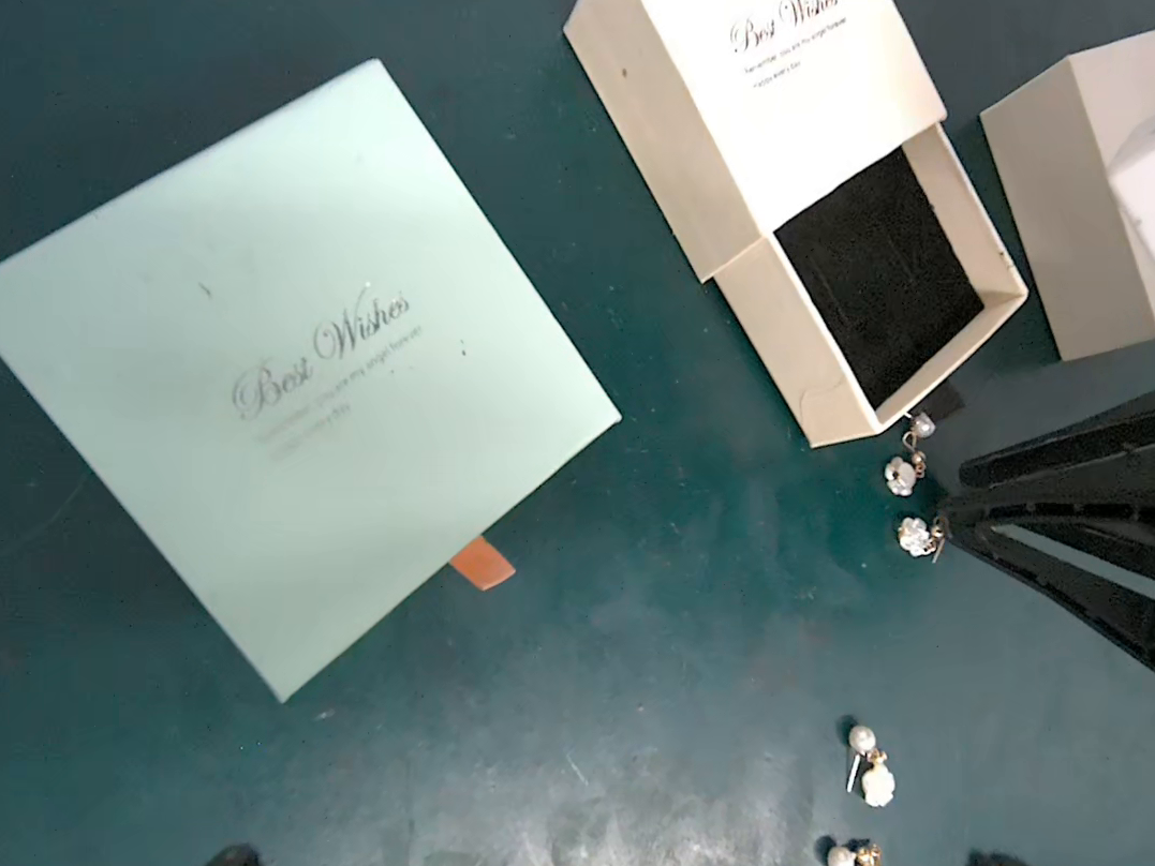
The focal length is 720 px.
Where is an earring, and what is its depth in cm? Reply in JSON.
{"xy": [909, 465], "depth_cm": 23.6}
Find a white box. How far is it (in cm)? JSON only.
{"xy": [738, 32], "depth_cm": 18.6}
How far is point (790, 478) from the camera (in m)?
0.22
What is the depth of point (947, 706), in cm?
23.9
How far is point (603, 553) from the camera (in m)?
0.20
